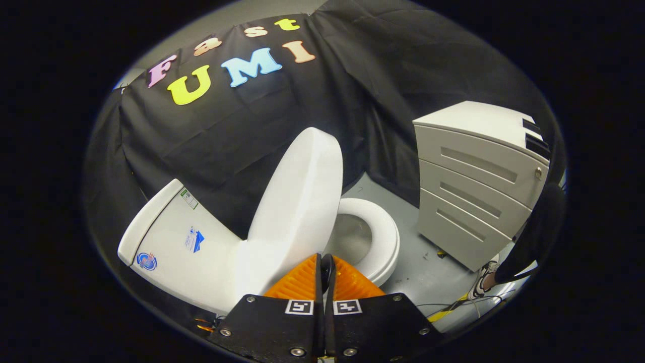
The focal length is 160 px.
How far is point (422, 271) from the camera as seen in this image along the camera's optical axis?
51.9 cm

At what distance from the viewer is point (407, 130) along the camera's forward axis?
868mm

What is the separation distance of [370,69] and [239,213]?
4.738ft

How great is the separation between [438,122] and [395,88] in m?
0.645

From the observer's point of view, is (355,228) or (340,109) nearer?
(355,228)

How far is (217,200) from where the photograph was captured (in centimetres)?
94.0

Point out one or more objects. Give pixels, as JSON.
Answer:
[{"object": "cistern", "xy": [171, 242]}]

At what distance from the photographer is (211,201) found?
0.918 m

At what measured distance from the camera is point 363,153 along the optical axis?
130.7 cm

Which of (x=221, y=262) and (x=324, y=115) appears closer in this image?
(x=221, y=262)

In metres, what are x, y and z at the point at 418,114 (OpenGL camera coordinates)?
(0.533, 0.463, -0.747)

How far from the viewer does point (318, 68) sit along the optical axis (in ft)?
2.959

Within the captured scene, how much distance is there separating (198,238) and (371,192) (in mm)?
1075

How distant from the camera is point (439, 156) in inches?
14.00

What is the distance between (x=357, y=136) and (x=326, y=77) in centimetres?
59.9

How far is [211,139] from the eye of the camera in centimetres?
79.2

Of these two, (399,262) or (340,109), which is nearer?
(399,262)

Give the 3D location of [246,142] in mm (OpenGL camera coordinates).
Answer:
(-513, 299, -917)
